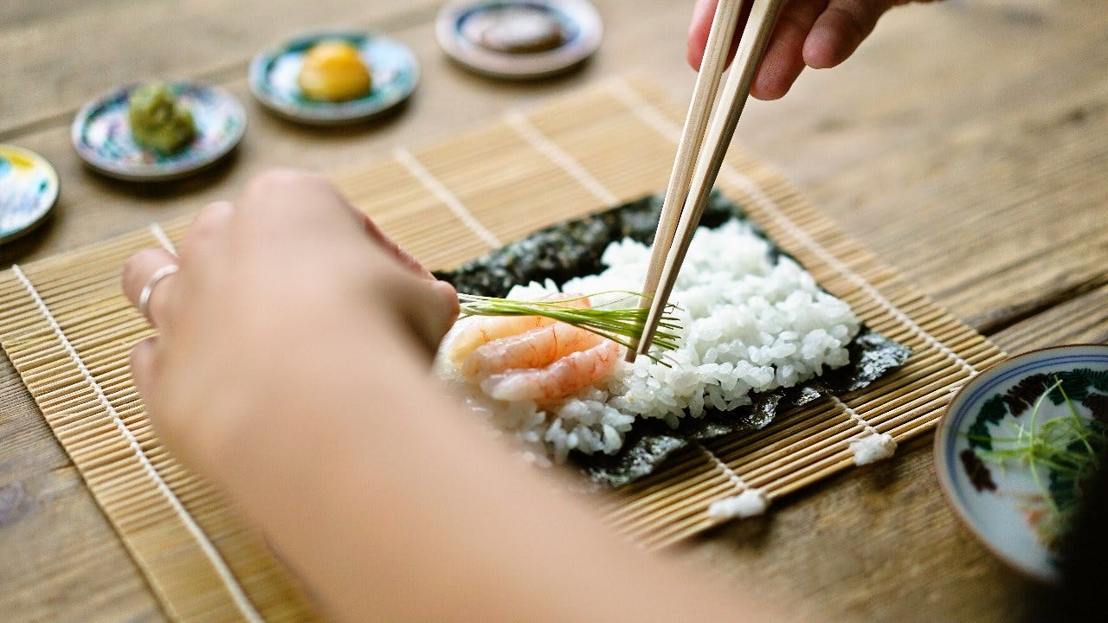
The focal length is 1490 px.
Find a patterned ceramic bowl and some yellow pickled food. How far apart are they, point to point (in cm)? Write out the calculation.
Patterned ceramic bowl: at (151, 164), depth: about 73.8 cm
Yellow pickled food: at (333, 72), depth: about 79.5 cm
Gap across the image: about 9.9 cm
Depth gap = 79.5 - 73.8 = 5.7 cm
Straight-line distance = sqrt(gap across the image^2 + depth gap^2) = sqrt(9.9^2 + 5.7^2) = 11.4 cm
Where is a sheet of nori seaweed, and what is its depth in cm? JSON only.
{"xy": [585, 259], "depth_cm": 68.4}
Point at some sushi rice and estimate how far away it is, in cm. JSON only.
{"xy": [709, 361], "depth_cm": 61.6}
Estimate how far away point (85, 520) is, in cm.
57.3
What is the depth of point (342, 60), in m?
0.796
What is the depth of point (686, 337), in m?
0.626
